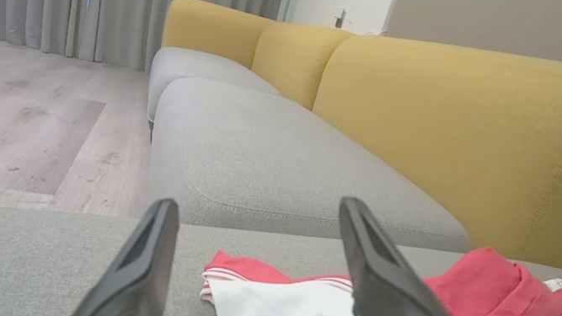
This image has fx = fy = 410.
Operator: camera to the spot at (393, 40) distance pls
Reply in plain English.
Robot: I'd estimate 1.38 m.
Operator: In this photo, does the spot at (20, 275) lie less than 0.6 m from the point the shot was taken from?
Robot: yes
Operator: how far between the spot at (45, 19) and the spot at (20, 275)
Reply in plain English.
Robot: About 3.45 m apart.
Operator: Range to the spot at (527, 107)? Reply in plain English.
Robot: Depth: 0.80 m.
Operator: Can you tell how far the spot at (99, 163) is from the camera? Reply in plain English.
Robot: Its depth is about 1.43 m.
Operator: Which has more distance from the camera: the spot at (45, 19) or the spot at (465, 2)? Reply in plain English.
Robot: The farther one is the spot at (45, 19).
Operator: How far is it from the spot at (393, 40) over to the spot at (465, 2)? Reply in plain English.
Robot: They're about 0.33 m apart.
